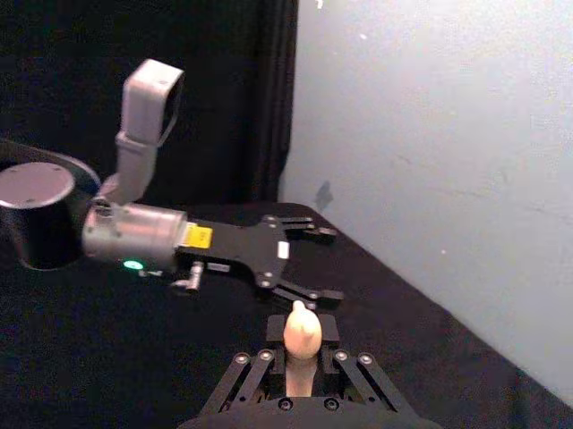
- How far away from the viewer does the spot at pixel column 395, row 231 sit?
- I'd say 59.1 centimetres.
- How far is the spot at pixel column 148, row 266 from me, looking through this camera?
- Its depth is about 30.4 centimetres.
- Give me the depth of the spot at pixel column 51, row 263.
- Maybe 30.0 centimetres.
